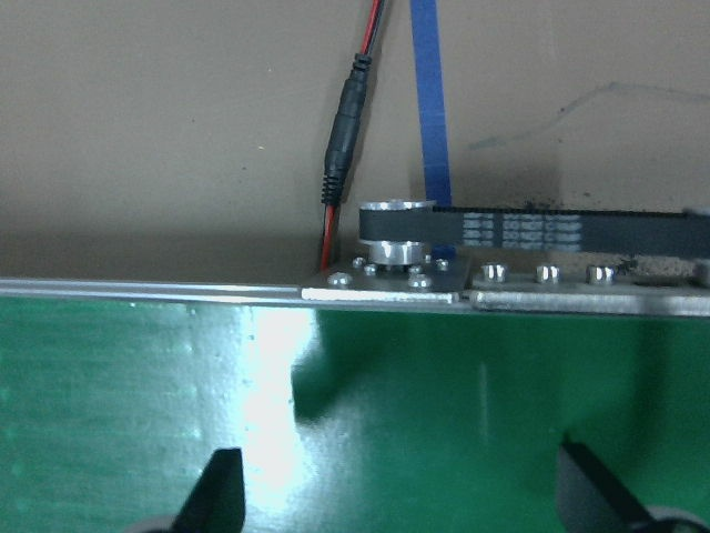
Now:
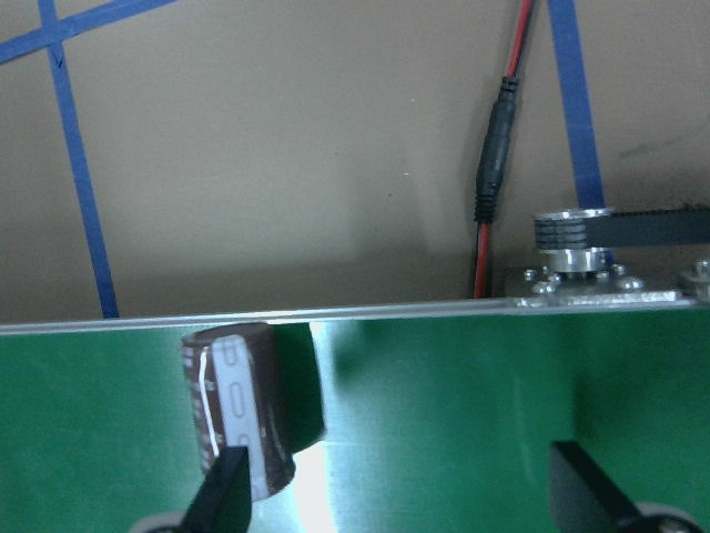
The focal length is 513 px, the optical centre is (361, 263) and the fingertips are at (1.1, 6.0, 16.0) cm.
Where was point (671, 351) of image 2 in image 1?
[445, 354]
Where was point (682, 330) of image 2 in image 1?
[454, 334]
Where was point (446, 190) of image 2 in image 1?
[300, 168]
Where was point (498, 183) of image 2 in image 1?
[346, 166]
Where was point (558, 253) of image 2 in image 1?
[375, 245]
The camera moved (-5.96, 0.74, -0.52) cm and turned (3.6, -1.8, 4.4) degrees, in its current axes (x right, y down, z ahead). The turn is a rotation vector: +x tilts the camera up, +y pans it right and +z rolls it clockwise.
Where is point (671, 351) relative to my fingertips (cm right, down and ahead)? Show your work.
Same point in image 1: (445, 354)
Lens distortion: small
With the camera's turn undone = (445, 354) rotated by (-3.6, 1.8, -4.4) degrees = (471, 381)
Shift in x = 471 - 671 = -200 px
Pixels from centre = 471 - 361 = 110 px
Depth = (focal length * move right - pixels from centre * move ahead) / shift = (513 * (-5.96) - 110 * (-0.52)) / (-200) = (-3057.48 - (-57.2)) / (-200) = -3000.28 / (-200) = 15.0 cm
Right of the camera = (x - centre x) * depth / focal length = (671 - 361) * 15.0 / 513 = 9.1 cm
Down from the camera = (y - centre y) * depth / focal length = (351 - 263) * 15.0 / 513 = 2.6 cm
Offset = (right, down, depth) - fingertips = (9.1, 2.6, 15.0) - (1.1, 6.0, 16.0) = (8.0, -3.4, -1.0) cm
Would the fingertips close on that exact spot? no
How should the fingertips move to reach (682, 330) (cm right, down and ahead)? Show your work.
Same point in image 1: (454, 334)
Lens distortion: small
With the camera's turn undone = (454, 334) rotated by (-3.6, 1.8, -4.4) degrees = (478, 360)
Shift in x = 478 - 682 = -204 px
Pixels from centre = 478 - 361 = 117 px
Depth = (focal length * move right - pixels from centre * move ahead) / shift = (513 * (-5.96) - 117 * (-0.52)) / (-204) = (-3057.48 - (-60.84)) / (-204) = -2996.64 / (-204) = 14.7 cm
Right of the camera = (x - centre x) * depth / focal length = (682 - 361) * 14.7 / 513 = 9.2 cm
Down from the camera = (y - centre y) * depth / focal length = (330 - 263) * 14.7 / 513 = 1.9 cm
Offset = (right, down, depth) - fingertips = (9.2, 1.9, 14.7) - (1.1, 6.0, 16.0) = (8.1, -4.1, -1.3) cm
Would the fingertips close on that exact spot? no
